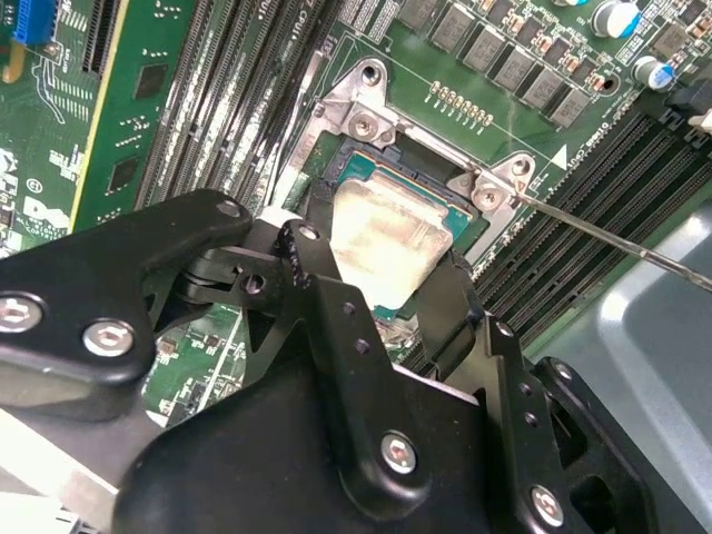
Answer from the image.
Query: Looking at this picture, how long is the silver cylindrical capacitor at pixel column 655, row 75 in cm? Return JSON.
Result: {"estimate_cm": 1.1}
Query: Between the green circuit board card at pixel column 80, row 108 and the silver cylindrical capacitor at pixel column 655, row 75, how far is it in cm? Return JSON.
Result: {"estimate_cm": 16.7}
